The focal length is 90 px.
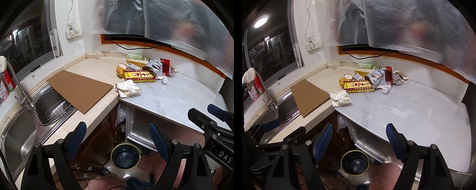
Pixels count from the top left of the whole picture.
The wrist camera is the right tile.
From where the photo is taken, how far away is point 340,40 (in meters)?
0.526

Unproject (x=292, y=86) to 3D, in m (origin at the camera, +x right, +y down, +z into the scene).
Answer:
(-0.579, -0.121, 0.616)

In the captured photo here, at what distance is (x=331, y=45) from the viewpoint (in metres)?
0.560

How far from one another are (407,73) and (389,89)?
0.185 m

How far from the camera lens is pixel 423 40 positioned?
25.5 centimetres

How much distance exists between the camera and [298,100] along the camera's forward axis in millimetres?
426

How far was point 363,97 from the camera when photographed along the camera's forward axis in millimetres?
385

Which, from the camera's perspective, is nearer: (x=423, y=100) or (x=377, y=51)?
(x=423, y=100)

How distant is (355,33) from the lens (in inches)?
17.71

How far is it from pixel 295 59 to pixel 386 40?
0.822 meters

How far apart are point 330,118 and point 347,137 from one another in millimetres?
271

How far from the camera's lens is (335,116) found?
1.411 ft

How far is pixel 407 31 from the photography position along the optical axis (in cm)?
26.8

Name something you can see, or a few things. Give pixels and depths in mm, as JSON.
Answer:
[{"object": "small white bottle", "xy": [387, 89], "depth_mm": 368}, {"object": "red packet", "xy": [390, 75], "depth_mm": 393}, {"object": "brown cardboard sheet", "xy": [309, 95], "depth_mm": 441}, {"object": "white counter", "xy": [417, 111], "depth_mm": 282}, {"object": "dark bin", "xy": [355, 162], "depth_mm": 760}]

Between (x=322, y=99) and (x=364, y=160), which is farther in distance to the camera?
(x=364, y=160)

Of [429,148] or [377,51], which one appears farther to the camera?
[377,51]

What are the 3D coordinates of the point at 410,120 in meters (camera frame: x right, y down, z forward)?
(0.170, 0.068, 0.258)

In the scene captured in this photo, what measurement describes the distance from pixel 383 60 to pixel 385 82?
18.6 cm
